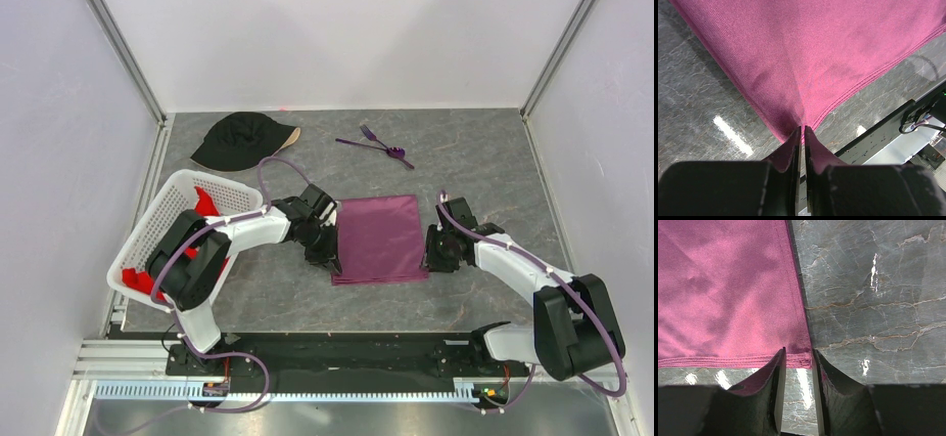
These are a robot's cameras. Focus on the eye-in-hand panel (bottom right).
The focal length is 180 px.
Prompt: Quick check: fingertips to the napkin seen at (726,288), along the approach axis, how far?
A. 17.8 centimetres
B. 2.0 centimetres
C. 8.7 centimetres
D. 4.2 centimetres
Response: D

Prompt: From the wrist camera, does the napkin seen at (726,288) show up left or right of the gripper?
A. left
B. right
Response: A

